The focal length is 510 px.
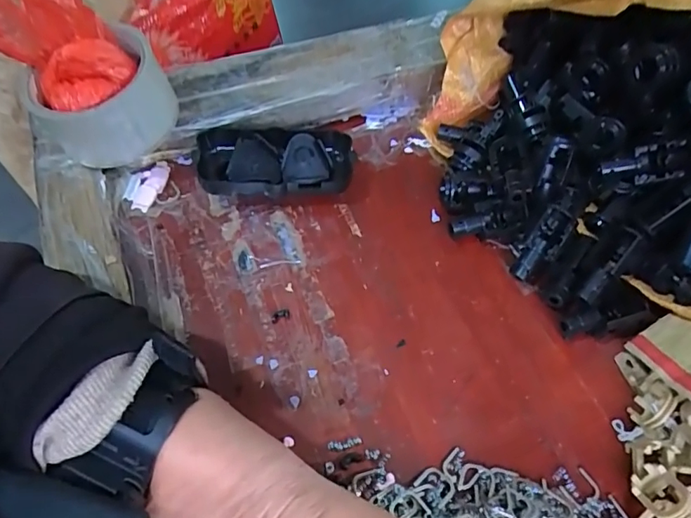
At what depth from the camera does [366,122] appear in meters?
0.42

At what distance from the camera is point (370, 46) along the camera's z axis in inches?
17.03

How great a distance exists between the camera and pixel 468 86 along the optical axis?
37.4 centimetres

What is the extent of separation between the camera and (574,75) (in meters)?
0.35

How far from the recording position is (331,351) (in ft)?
1.03

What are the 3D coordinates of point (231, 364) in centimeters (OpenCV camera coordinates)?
(-6.8, 6.3, 30.6)

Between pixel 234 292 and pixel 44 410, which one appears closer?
pixel 44 410

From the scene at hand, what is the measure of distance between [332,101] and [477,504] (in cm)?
29.9

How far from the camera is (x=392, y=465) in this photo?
0.28m

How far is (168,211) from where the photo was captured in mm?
363

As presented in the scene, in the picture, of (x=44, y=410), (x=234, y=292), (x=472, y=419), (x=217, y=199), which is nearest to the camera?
(x=44, y=410)

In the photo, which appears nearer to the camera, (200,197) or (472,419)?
(472,419)

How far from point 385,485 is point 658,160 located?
25.2cm

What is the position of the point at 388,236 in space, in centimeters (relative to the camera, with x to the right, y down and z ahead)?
(3.1, -1.6, 36.5)

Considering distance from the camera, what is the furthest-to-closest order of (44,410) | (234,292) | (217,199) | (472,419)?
(217,199) → (234,292) → (472,419) → (44,410)

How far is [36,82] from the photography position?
339mm

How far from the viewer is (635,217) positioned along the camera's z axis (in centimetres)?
33.0

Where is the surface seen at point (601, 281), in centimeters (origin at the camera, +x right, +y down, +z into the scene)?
(15.7, 1.4, 31.3)

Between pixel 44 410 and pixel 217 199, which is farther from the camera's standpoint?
pixel 217 199

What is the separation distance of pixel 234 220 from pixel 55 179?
0.13m

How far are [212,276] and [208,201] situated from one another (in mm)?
64

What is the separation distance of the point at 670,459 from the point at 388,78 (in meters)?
0.32

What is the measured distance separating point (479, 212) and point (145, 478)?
258 millimetres
